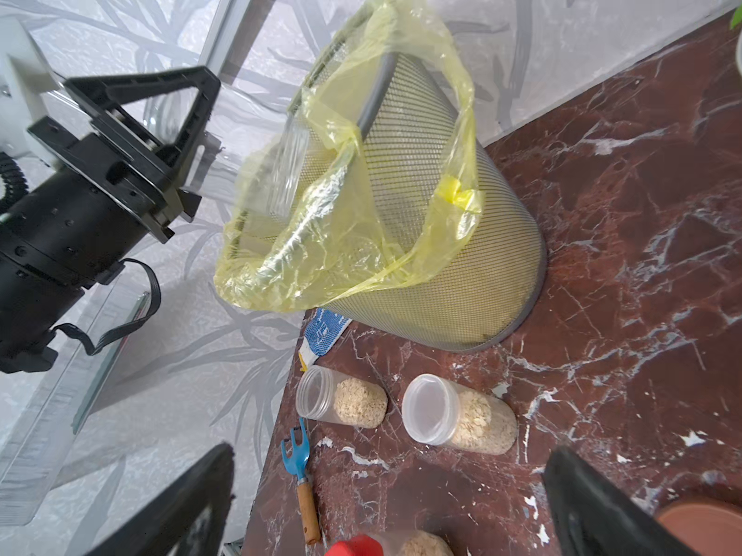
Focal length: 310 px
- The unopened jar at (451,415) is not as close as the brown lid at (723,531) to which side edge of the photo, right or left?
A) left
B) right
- B) right
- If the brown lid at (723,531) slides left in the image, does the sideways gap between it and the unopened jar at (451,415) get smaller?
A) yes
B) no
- A) yes
